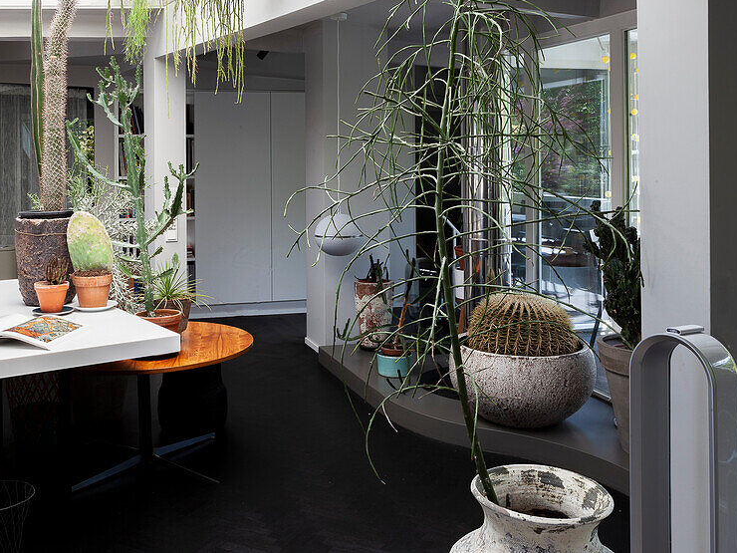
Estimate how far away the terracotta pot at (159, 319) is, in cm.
339.8
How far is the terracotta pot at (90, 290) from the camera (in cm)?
332.8
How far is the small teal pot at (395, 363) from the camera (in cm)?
466.8
